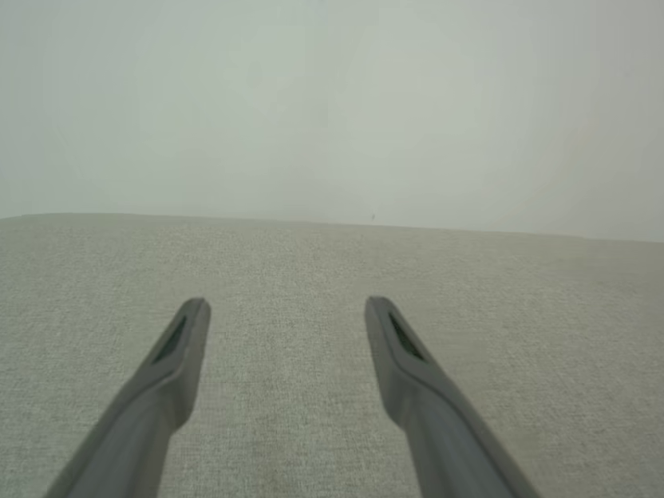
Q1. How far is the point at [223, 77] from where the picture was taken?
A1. In this image, the depth of the point at [223, 77] is roughly 0.600m.

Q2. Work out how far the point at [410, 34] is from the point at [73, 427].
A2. The direct distance between the point at [410, 34] and the point at [73, 427] works out to 0.667m.

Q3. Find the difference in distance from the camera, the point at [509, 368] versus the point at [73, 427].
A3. The point at [509, 368] is more remote from the camera than the point at [73, 427] by 0.087m.

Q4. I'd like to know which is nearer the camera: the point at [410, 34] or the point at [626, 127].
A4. In this photo, of the point at [410, 34] and the point at [626, 127], the one closer to the camera is the point at [410, 34].

